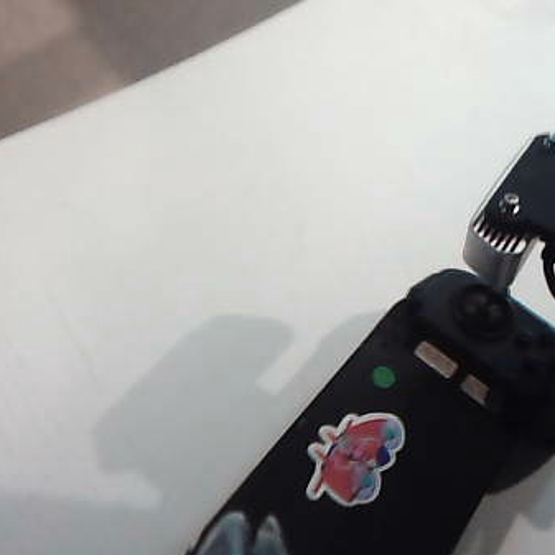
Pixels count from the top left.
breadth of the red sticker at pixel x=358, y=448: 3 cm
distance from camera to the red sticker at pixel x=358, y=448: 31 cm
